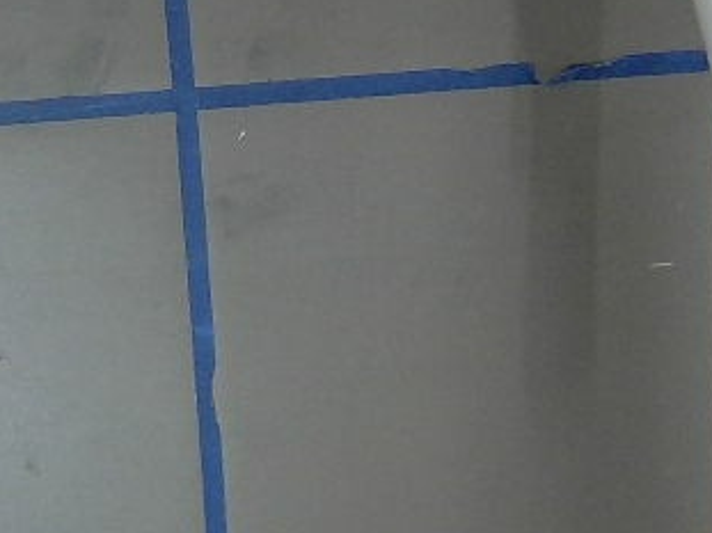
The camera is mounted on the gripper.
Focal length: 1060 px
Prompt: depth of the surface at (612, 504)
Give it in centimeters.
Response: 51.2 centimeters

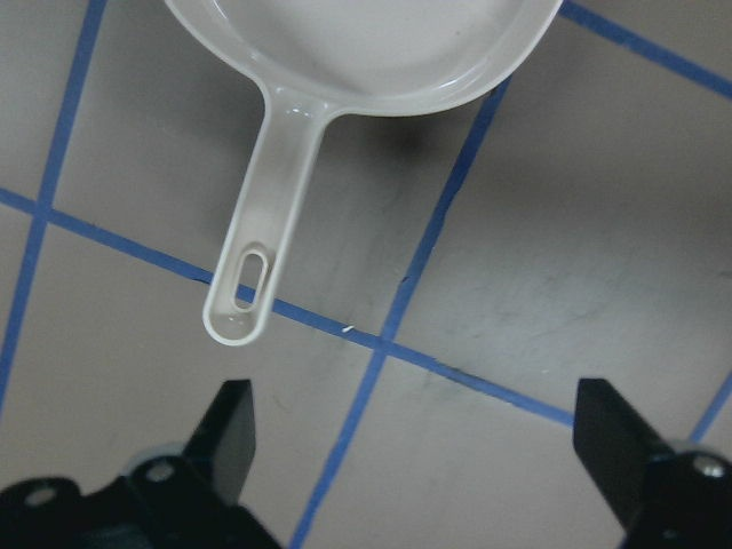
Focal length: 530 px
Prompt: depth of the surface at (289, 37)
Give it in centimeters.
Response: 28.6 centimeters

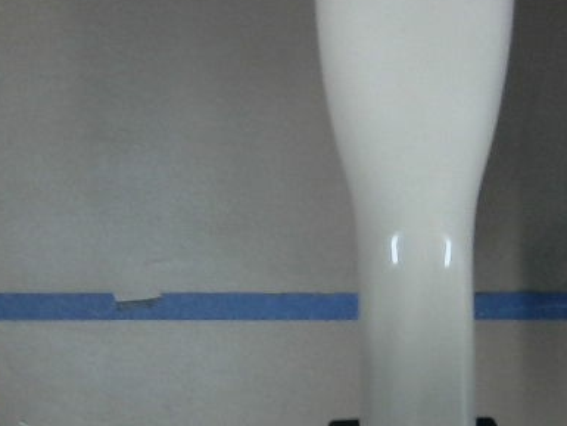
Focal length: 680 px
Prompt: depth of the surface at (396, 106)
Give it in centimeters.
Response: 12.4 centimeters

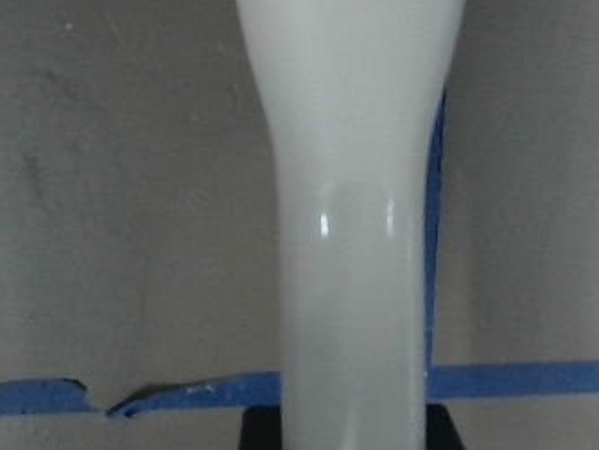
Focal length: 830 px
Prompt: depth of the surface at (338, 330)
Give it in centimeters.
Response: 13.3 centimeters

